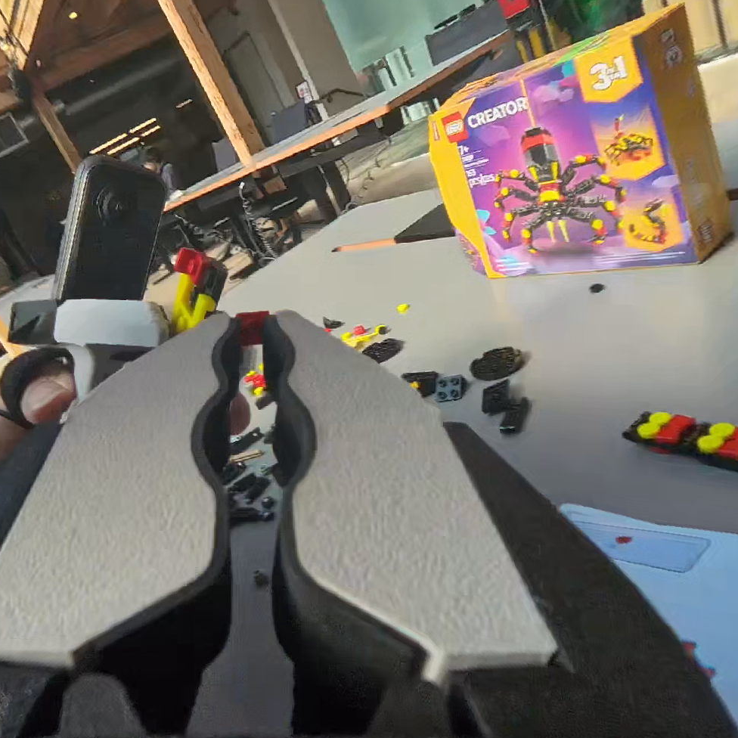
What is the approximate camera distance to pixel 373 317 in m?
0.57

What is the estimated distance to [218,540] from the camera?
7.3 centimetres

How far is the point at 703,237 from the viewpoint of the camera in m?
0.41

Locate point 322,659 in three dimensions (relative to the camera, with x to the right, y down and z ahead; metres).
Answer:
(-0.006, 0.035, 0.073)

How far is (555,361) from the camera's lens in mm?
382

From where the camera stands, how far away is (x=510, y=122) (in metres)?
0.44

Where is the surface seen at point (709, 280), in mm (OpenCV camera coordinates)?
(188, -51, 393)

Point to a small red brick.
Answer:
[251,323]

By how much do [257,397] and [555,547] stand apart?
1.470ft

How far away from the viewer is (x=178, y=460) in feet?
0.27

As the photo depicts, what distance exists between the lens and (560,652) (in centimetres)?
6.9

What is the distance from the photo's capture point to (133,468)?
80 mm
